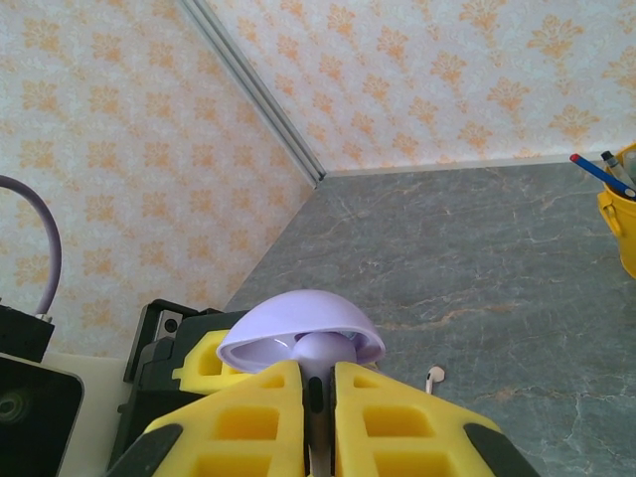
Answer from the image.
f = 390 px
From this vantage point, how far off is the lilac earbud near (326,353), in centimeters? Roughly 9.0cm from the viewpoint.
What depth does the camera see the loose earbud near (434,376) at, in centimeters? Somewhere near 41.8cm.
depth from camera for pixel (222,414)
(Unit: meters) Pixel (222,414) sits about 0.068m away.
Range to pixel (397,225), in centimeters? Depth: 64.8cm.
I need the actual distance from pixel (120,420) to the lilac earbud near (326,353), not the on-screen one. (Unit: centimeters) Close to 15.6cm.
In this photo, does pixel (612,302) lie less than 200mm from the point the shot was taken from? no
